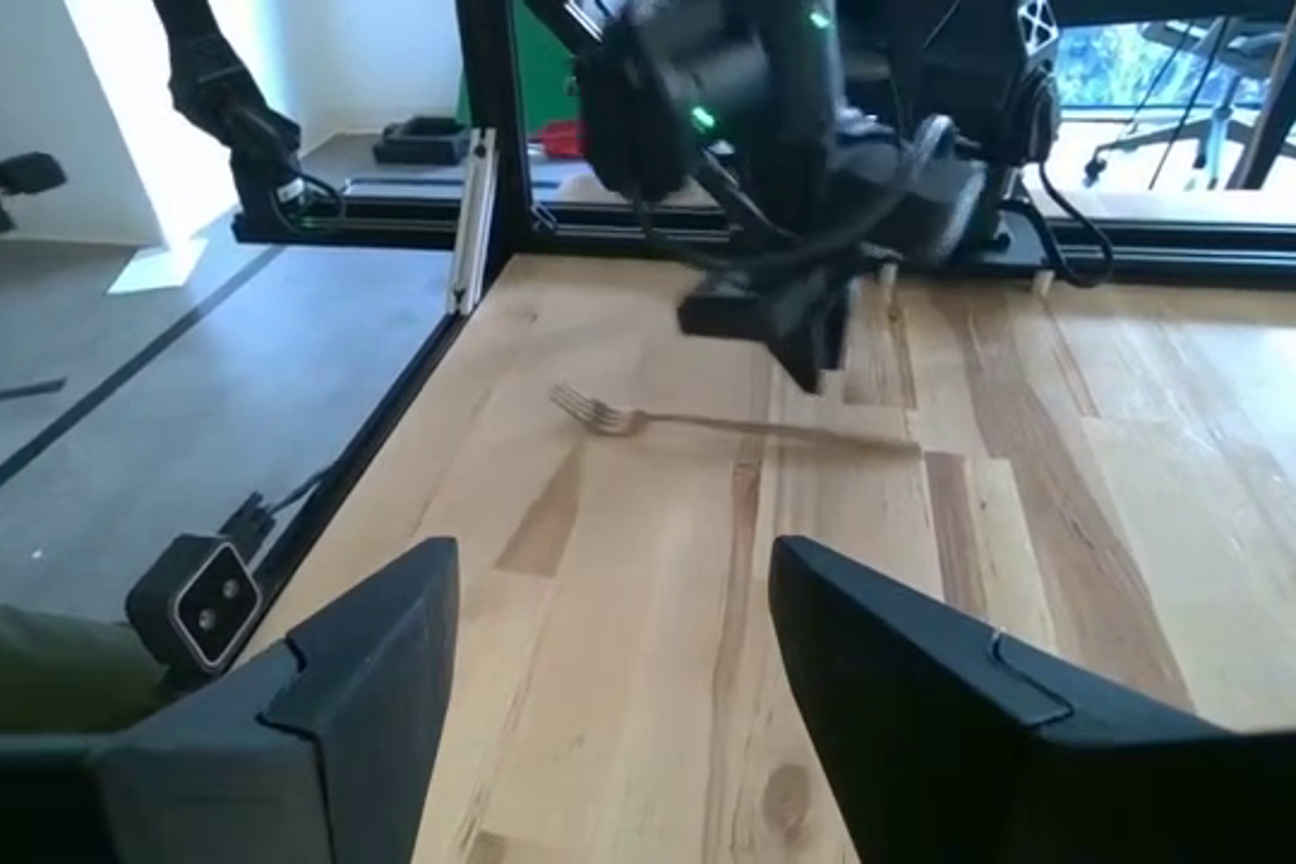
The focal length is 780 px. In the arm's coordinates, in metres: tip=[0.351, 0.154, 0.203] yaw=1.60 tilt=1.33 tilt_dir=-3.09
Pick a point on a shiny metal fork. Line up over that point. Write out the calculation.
Shiny metal fork: at (730, 426)
Spot straight below the gripper: below the image
Gap right in the image ≈ 0.076 m
Gap up in the image ≈ 0.312 m
Image right, in the arm's axes = (cos(yaw), sin(yaw)) = (cos(1.60), sin(1.60)) = (-0.029, 1.000)
Image up, in the arm's axes = (-sin(yaw), cos(yaw)) = (-1.000, -0.029)
Move = gap right × image right + gap up × image up = 0.076 × (-0.029, 1.000) + 0.312 × (-1.000, -0.029) = (-0.314, 0.067) m
New position = tip + move = (0.351, 0.154) + (-0.314, 0.067) = (0.037, 0.221) m
Distance to move = √((-0.314)² + 0.067²) = 0.321 m
Lined up to begin with (within 0.02 m)? 0.321 ≥ 0.02, so no
